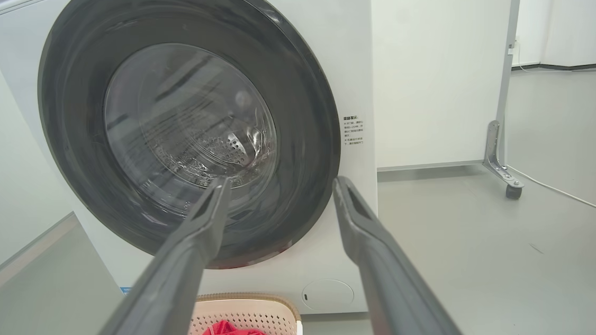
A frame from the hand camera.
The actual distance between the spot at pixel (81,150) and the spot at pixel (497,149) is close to 1266 mm.
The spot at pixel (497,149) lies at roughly 1003 mm from the camera.
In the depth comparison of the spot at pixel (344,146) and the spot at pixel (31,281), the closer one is the spot at pixel (344,146).
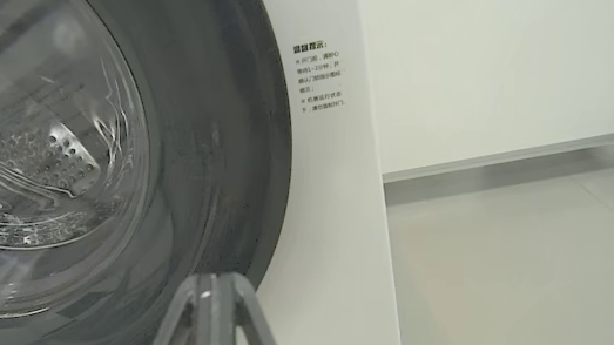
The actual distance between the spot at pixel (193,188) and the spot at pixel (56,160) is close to 115 mm.
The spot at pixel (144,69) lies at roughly 380 mm from the camera.
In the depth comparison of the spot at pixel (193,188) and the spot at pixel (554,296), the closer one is the spot at pixel (193,188).
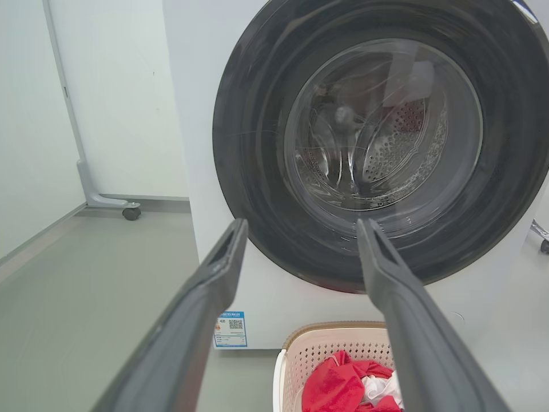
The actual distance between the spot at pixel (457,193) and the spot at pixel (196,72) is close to 422 mm.
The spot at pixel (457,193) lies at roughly 420 mm from the camera.
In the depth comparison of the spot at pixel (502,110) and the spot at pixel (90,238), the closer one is the spot at pixel (502,110).
